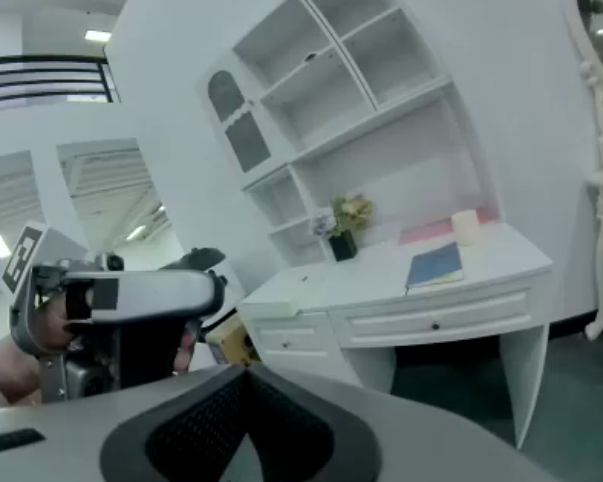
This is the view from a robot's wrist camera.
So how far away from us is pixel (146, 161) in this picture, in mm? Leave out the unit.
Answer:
1770
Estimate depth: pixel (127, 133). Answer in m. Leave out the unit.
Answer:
1.721
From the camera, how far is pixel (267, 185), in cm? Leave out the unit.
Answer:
121.0
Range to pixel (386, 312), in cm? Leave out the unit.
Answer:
61.9
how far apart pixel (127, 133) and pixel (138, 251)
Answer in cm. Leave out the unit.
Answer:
352.7
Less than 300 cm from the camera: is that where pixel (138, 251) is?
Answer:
nope
